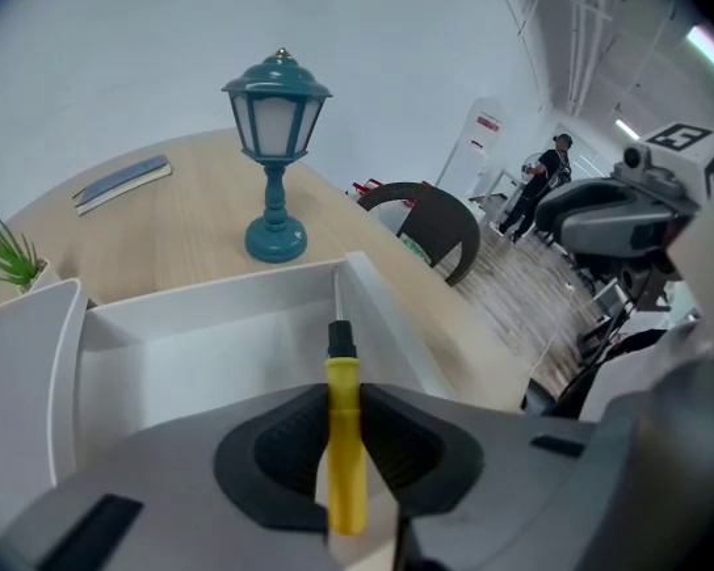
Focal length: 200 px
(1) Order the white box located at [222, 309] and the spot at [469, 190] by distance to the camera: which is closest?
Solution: the white box located at [222, 309]
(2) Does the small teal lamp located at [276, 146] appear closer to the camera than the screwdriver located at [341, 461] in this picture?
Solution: no
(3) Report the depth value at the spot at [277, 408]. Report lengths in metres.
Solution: about 0.069 metres
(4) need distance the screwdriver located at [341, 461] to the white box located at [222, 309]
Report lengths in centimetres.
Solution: about 12.7 centimetres
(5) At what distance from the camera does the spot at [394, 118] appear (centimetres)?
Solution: about 91.5 centimetres
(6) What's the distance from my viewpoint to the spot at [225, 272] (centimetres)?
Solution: about 18.3 centimetres
